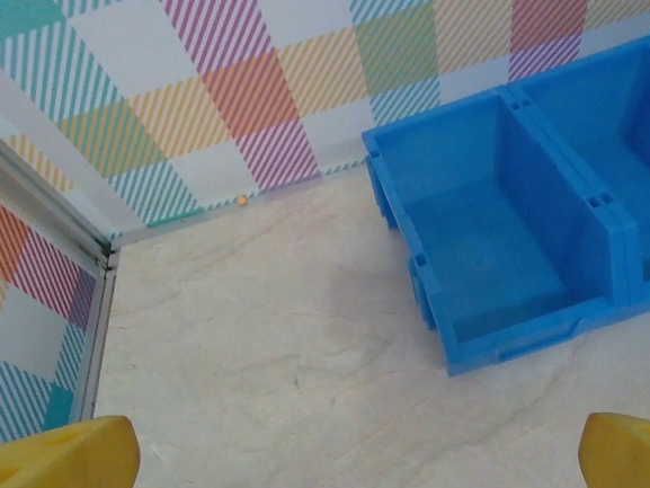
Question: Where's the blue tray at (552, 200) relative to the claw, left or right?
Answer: right

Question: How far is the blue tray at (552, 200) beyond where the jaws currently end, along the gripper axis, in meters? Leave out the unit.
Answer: 0.31

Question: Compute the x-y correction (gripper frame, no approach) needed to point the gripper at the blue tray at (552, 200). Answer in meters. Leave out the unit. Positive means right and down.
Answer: 0.18, 0.04

